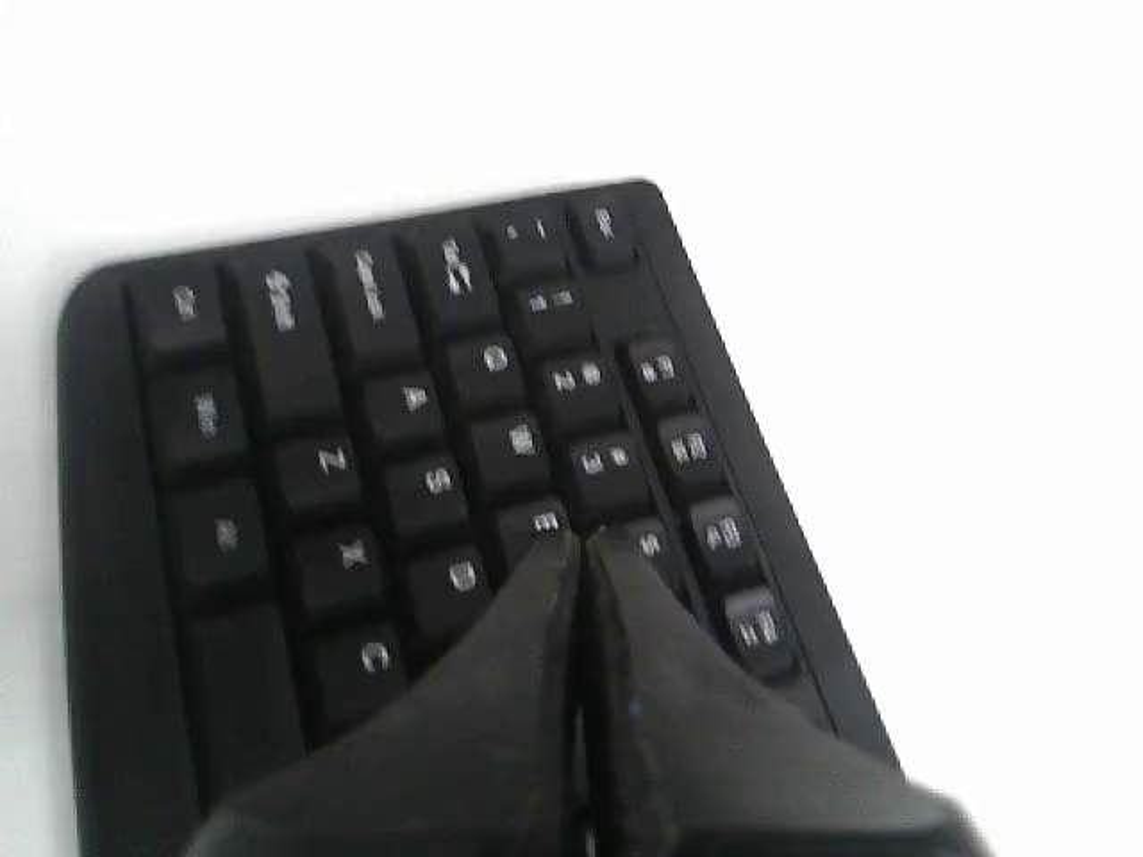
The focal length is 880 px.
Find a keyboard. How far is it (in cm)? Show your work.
Position in the image: (327, 429)
Edges: (64, 561), (774, 470)
Size in pixels = √((774 - 64)² + (561 - 470)²) = 716 px
Actual size ≈ 14.2 cm
Depth = focal length × actual size / size in pixels = 880 × 14.2 / 716 = 17.5 cm
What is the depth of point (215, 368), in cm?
18.0
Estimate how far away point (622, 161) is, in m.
0.243
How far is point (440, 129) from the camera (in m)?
0.236
